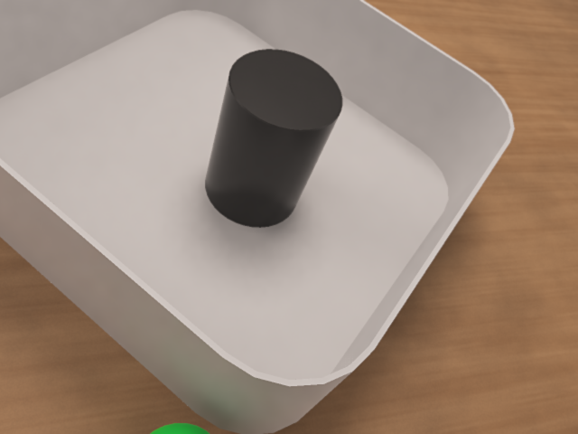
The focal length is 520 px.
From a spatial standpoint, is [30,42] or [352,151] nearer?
[30,42]

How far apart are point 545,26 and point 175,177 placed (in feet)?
1.474

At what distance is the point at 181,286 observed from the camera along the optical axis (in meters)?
0.272

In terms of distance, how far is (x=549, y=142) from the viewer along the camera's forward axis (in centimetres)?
43.9

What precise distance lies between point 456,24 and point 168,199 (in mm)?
357

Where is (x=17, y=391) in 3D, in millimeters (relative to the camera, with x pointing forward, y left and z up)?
(225, 119, -76)

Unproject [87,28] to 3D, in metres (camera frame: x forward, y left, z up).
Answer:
(0.334, 0.131, 0.122)

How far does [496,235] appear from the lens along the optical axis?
1.182ft

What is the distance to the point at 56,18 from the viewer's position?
0.307m

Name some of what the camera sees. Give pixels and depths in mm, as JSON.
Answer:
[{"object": "bin", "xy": [141, 172], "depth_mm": 306}, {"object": "cylinder", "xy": [269, 136], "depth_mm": 245}]

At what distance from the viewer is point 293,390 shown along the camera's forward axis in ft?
0.619

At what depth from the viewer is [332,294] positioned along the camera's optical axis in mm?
294

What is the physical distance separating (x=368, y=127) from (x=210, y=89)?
0.117m

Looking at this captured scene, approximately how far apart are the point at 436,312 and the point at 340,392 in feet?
0.270

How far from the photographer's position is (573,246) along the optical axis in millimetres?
374

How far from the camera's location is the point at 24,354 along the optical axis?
0.235m

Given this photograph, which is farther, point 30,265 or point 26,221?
point 30,265

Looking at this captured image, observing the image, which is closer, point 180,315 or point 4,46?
point 180,315
